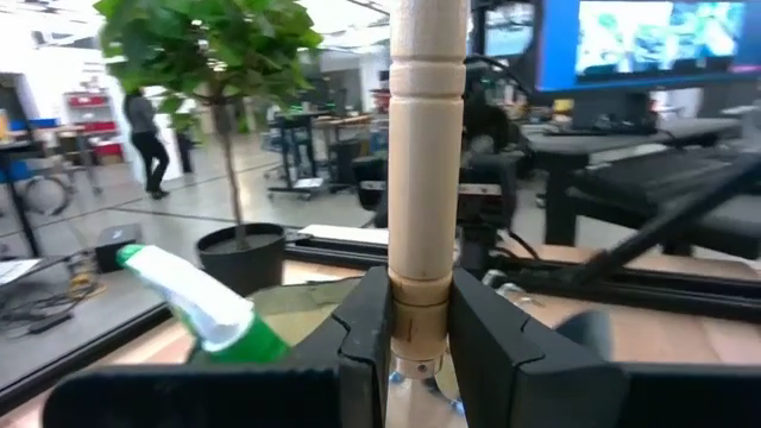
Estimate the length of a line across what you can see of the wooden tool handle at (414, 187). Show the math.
True size ≈ 1.6 cm
Edges: (388, 186), (457, 190)
Apparent size = √((457 - 388)² + (190 - 186)²) = 69 px
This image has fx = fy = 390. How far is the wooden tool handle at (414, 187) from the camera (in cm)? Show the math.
Depth = focal length · true size / apparent size = 390 · 1.6 / 69 = 9.0 cm
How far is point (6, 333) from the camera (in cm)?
202.9
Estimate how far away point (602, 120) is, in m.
0.811
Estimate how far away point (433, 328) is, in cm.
9.8
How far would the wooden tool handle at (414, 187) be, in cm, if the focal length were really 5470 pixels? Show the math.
Depth = focal length · true size / apparent size = 5470 · 1.6 / 69 = 126.8 cm
